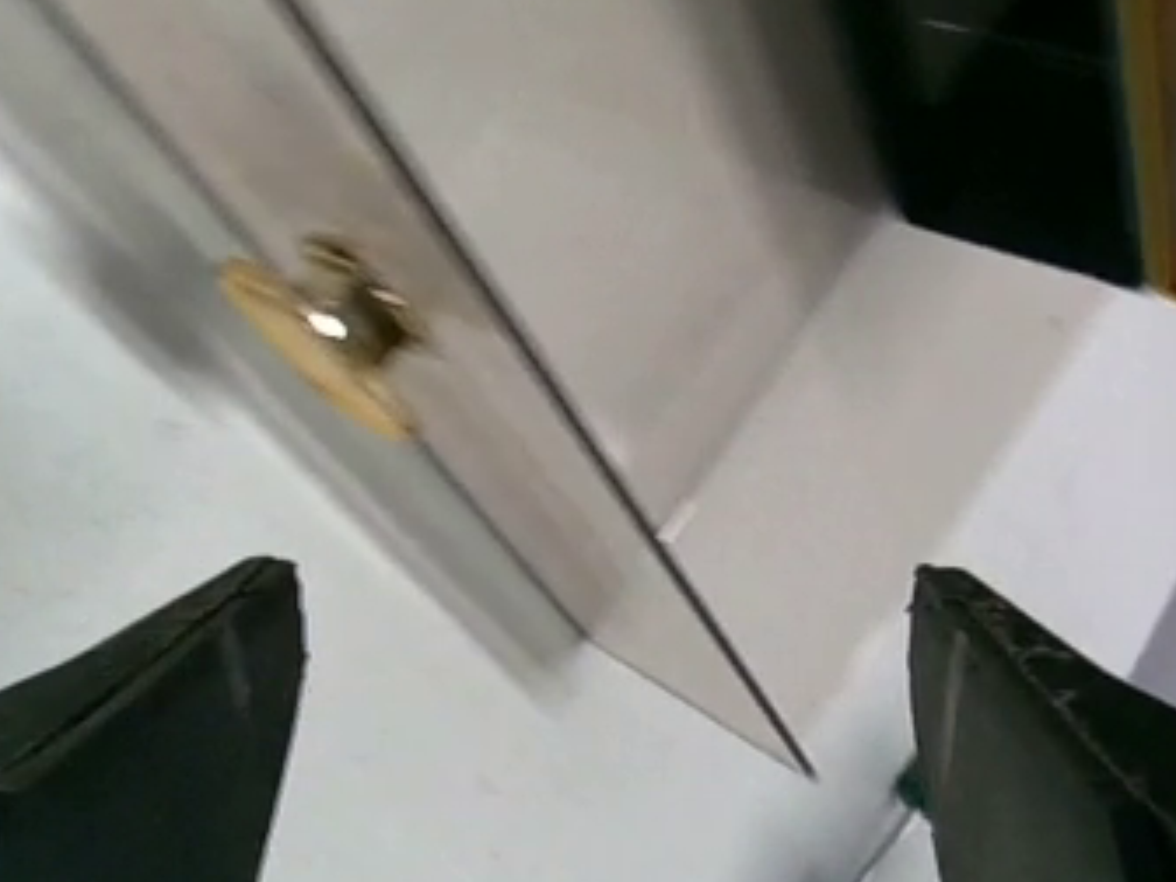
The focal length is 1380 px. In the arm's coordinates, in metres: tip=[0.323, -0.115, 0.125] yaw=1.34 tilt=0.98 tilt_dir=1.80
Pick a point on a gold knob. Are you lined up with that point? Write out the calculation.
Gold knob: pixel (337, 320)
Going straight down, the gripper lands at: (27, 335)
Offset right in the image ≈ 0.025 m
Offset up in the image ≈ 0.005 m
Image right, in the arm's axes = (cos(yaw), sin(yaw)) = (cos(1.34), sin(1.34)) = (0.229, 0.973)
Image up, in the arm's axes = (-sin(yaw), cos(yaw)) = (-0.973, 0.229)
Move = offset right × image right + offset up × image up = 0.025 × (0.229, 0.973) + 0.005 × (-0.973, 0.229) = (0.001, 0.025) m
Goal = tip + move = (0.323, -0.115) + (0.001, 0.025) = (0.324, -0.090) m
Distance to move = √(0.001² + 0.025²) = 0.025 m
Lined up (within 0.02 m)? 0.025 ≥ 0.02, so no
